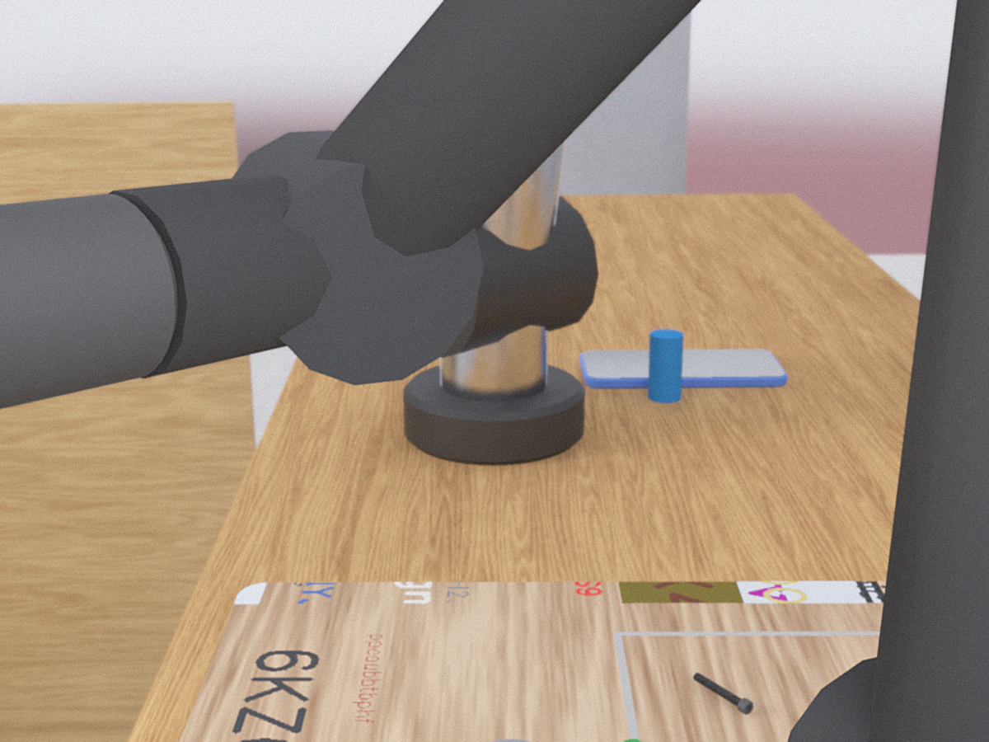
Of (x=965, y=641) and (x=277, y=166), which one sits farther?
(x=277, y=166)

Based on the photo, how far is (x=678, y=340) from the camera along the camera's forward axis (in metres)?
0.945

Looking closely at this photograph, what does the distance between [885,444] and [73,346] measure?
68.3 cm

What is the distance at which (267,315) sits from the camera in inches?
13.01

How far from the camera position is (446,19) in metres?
0.320

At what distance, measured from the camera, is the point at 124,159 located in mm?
1436

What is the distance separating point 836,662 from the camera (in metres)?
0.616

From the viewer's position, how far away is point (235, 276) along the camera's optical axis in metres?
0.319

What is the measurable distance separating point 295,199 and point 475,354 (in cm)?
51.7

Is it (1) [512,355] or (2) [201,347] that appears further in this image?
(1) [512,355]

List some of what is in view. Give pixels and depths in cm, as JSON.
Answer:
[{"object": "phone", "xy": [694, 369], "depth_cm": 100.3}]

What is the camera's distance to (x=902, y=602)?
30.1 centimetres

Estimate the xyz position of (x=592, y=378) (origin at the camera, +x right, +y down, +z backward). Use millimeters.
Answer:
(71, 6, -987)

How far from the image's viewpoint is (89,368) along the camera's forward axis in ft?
0.977

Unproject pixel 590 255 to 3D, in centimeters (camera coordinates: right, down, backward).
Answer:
(6.1, -7.3, -85.8)

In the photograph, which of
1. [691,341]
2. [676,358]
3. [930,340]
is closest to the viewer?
[930,340]

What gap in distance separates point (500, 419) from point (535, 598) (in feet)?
0.589

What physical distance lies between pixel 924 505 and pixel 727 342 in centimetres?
81.5
